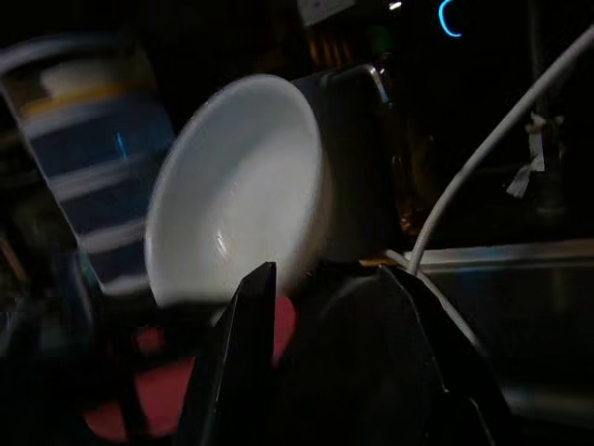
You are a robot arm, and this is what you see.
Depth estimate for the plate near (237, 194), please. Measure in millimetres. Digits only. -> 266
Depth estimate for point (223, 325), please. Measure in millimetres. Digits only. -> 79
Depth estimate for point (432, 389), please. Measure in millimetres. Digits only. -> 67
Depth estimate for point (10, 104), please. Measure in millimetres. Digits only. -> 559
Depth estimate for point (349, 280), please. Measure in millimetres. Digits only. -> 499
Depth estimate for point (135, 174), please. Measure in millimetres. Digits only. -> 607
